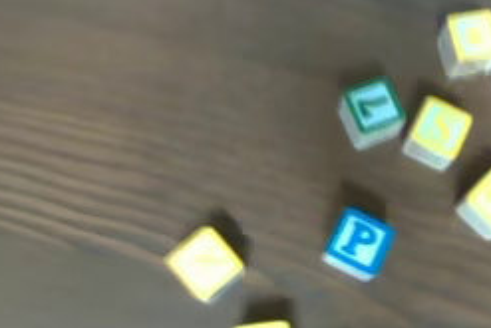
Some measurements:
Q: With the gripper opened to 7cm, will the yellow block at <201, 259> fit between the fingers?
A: Yes.
